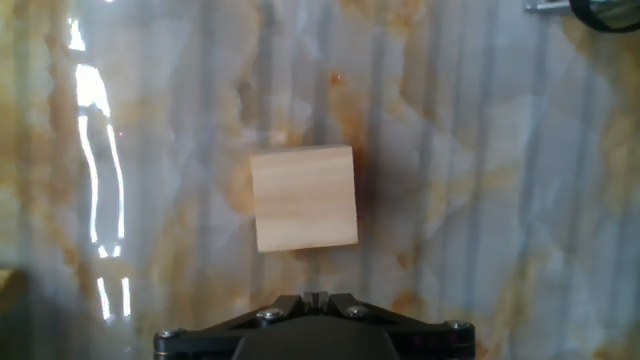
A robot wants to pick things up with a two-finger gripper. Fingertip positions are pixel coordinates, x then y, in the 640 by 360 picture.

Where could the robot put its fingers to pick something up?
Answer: [[240, 197], [364, 187]]

